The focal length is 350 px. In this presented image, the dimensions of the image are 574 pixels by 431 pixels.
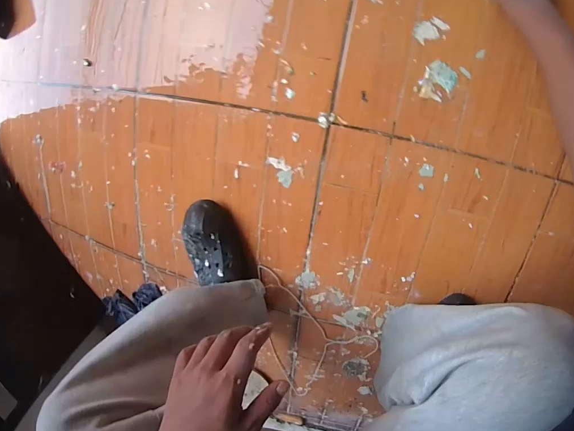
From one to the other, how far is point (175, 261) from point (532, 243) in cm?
73.8

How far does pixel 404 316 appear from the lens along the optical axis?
57.8 centimetres

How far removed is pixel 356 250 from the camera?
61.9cm

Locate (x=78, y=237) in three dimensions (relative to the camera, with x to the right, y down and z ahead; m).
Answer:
(-0.594, 0.068, 0.855)

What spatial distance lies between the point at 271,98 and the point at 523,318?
48.1cm

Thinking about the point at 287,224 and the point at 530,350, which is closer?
the point at 530,350

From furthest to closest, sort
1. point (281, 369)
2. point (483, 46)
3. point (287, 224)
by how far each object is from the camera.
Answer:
point (281, 369) → point (287, 224) → point (483, 46)

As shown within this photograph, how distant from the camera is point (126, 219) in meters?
0.77

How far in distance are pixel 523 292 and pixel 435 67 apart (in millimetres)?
460

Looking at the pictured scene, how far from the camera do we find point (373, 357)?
0.71m

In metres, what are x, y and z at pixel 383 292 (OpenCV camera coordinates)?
(0.180, 0.149, 0.638)

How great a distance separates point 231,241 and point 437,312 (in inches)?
14.84

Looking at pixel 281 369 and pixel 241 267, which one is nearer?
pixel 241 267

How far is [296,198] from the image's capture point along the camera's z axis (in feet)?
2.01

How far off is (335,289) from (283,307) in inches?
4.90

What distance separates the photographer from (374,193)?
0.56m

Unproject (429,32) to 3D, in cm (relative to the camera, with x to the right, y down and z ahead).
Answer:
(20.3, -27.4, 43.8)

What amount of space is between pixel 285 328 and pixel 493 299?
0.44 meters

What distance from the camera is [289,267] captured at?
676 mm

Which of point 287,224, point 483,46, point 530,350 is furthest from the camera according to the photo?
point 287,224

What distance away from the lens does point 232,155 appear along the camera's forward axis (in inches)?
24.17

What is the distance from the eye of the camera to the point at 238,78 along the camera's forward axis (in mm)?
558

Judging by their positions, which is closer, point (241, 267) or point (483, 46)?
point (483, 46)
